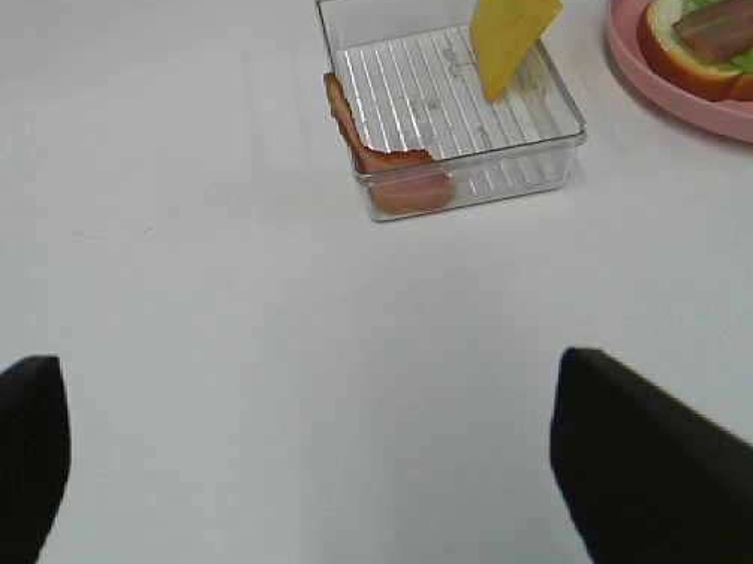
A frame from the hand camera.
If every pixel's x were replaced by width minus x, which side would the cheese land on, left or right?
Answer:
left
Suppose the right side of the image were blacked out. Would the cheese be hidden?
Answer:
yes
